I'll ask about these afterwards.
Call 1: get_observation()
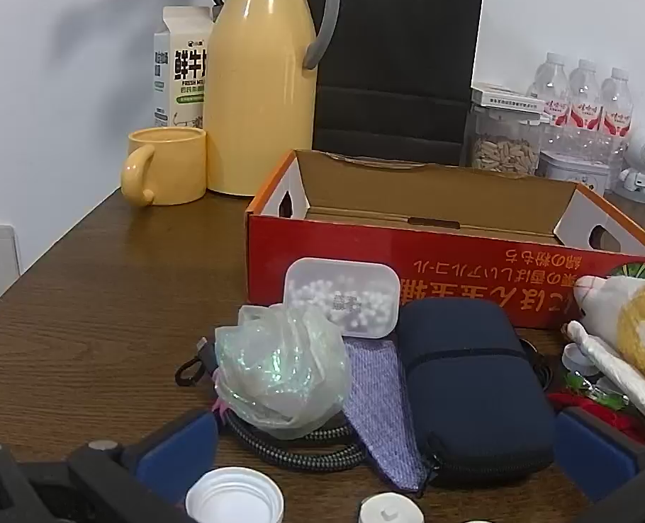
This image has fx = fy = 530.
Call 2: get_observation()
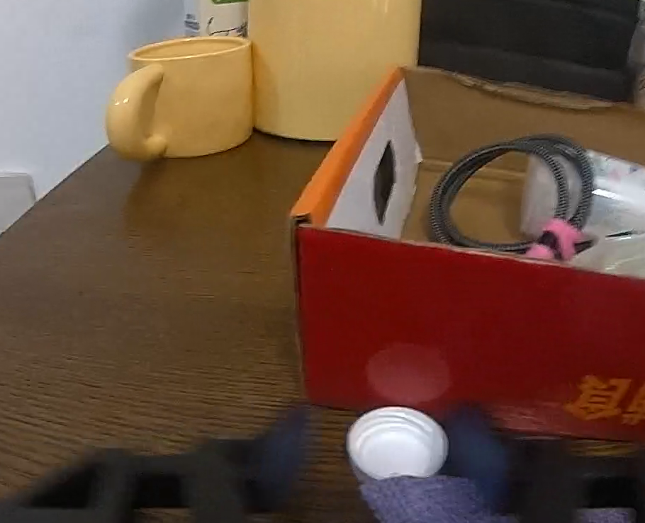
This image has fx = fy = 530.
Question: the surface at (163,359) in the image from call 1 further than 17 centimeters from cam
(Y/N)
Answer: Y

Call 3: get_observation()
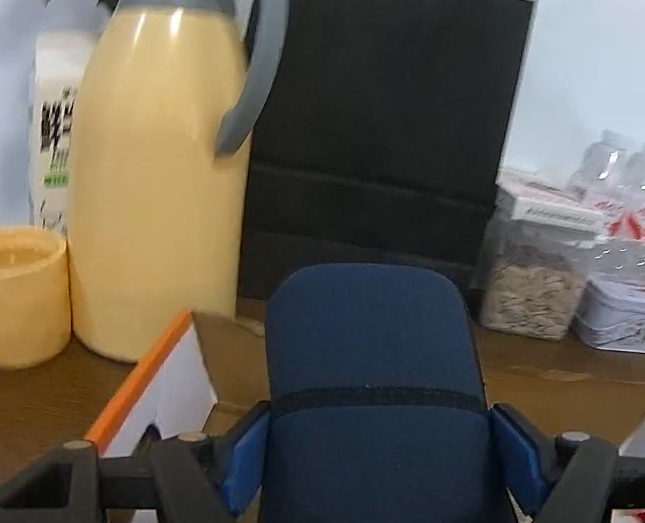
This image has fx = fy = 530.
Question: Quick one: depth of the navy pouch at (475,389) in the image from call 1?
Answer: 25.4 centimeters

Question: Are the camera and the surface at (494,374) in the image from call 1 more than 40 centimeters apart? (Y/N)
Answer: N

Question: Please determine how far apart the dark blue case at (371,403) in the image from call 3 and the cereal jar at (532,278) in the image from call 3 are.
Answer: 40.7 centimeters

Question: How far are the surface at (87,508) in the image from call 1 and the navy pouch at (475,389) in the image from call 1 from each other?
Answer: 21.2 centimeters

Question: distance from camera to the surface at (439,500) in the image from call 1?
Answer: 22.8 centimeters

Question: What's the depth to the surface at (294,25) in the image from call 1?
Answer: 57.6 centimeters

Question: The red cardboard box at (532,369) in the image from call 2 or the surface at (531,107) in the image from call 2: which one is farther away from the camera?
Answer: the surface at (531,107) in the image from call 2

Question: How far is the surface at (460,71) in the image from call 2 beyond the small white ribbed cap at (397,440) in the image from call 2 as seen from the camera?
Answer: 34.0 centimeters

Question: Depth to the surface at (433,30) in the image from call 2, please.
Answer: 47.9 centimeters

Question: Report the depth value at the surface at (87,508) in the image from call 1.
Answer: 8.1 centimeters

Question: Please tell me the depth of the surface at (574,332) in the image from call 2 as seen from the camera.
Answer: 13.4 centimeters

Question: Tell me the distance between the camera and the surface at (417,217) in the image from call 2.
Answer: 29.8 centimeters

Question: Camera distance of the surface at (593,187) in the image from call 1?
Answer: 75.2 centimeters

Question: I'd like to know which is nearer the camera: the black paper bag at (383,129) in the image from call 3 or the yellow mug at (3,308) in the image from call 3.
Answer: the yellow mug

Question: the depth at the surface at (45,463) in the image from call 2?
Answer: 15.6 centimeters

